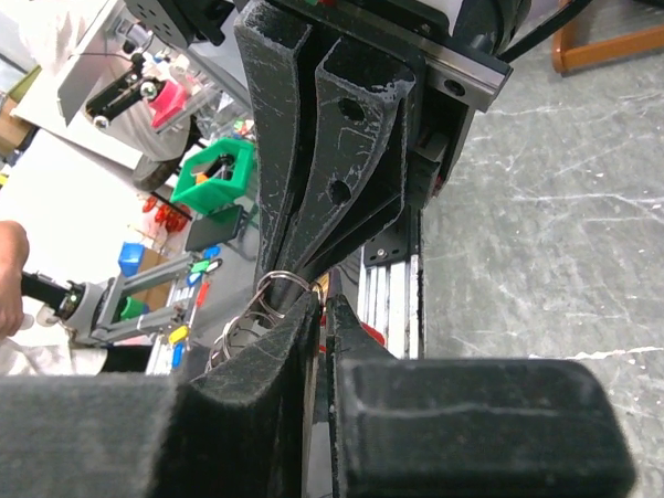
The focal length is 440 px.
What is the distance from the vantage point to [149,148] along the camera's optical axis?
61.69 inches

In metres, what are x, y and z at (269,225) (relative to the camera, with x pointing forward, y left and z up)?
(0.155, 0.022, 0.008)

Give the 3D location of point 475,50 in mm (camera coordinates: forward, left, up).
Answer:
(105, -35, 49)

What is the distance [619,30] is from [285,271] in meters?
0.586

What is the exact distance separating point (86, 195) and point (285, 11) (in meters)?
2.873

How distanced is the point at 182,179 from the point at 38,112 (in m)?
2.018

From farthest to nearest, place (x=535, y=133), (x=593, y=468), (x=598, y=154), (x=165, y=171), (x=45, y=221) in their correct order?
(x=45, y=221) → (x=165, y=171) → (x=535, y=133) → (x=598, y=154) → (x=593, y=468)

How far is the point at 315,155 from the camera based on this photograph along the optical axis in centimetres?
12.9

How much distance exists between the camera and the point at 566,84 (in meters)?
0.535

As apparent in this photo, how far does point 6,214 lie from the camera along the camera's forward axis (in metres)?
2.229

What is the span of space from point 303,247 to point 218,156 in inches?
33.28

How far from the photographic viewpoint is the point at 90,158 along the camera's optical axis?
2.667m

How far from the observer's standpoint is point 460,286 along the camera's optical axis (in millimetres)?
496

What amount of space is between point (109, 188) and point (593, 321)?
9.444ft

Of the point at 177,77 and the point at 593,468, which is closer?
the point at 593,468

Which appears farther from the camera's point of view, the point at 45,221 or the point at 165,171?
the point at 45,221

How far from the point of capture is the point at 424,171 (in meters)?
0.155

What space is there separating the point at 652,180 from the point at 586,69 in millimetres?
191

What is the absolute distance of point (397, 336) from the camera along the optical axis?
0.517 m

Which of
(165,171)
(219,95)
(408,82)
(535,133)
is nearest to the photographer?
(408,82)

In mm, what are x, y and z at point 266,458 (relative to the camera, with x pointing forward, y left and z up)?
(57, 9, -28)

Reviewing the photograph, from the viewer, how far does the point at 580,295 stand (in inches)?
16.14

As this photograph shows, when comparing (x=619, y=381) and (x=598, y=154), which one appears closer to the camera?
(x=619, y=381)
